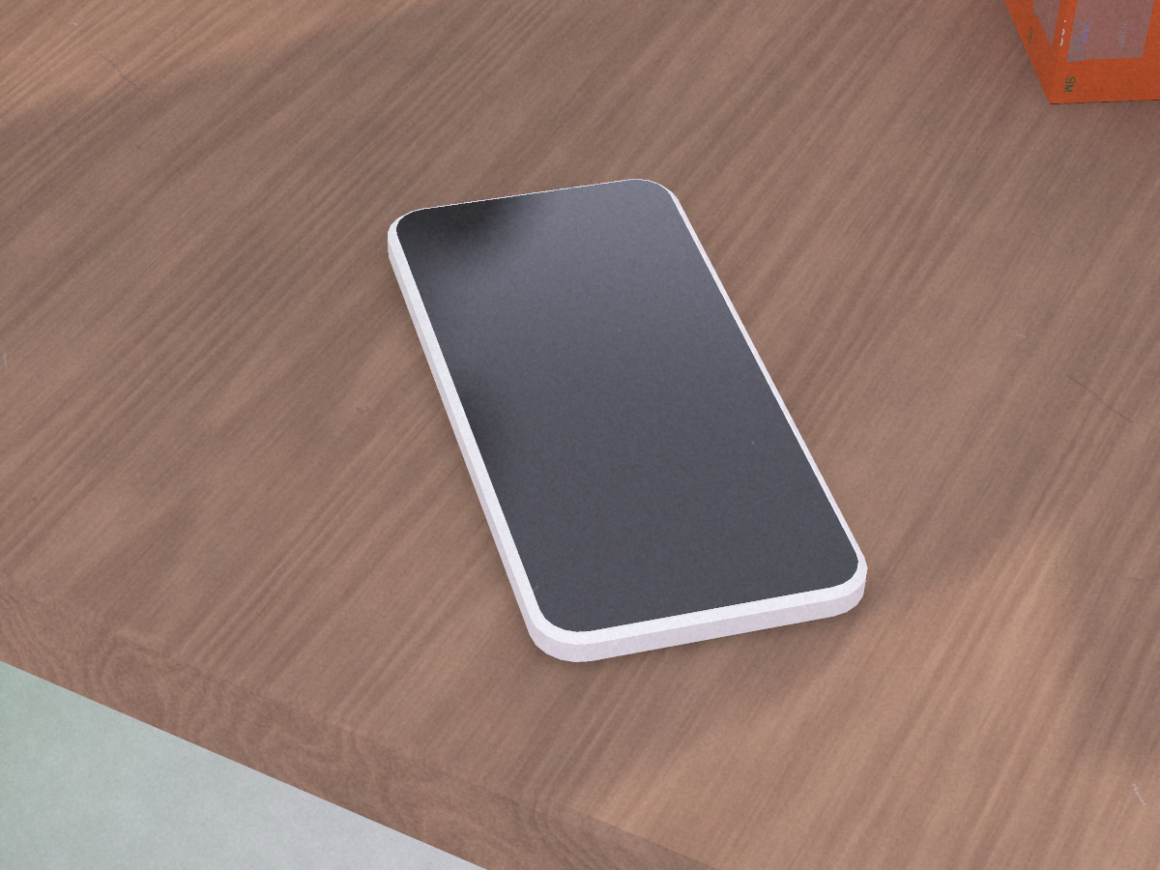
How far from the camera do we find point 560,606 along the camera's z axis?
51.9cm

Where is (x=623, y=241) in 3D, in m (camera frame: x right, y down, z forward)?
(0.010, -0.045, 0.610)

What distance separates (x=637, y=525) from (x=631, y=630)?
3.0 cm

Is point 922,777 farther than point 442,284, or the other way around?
point 442,284

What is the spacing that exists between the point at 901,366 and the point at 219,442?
15.5cm

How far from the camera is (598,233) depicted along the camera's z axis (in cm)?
61.2

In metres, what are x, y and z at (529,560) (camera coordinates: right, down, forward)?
(-0.010, 0.025, 0.529)

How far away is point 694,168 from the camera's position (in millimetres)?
647

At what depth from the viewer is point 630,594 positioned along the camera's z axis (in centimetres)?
52.2

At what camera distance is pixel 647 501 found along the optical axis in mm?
543

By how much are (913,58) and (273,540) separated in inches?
9.57

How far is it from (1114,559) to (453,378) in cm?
14.7

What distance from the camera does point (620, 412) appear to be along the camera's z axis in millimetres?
564

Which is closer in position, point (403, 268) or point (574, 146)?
point (403, 268)

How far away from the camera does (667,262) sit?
0.604 m

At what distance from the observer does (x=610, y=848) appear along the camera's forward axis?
0.489 metres

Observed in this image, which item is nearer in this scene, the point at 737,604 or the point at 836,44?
the point at 737,604
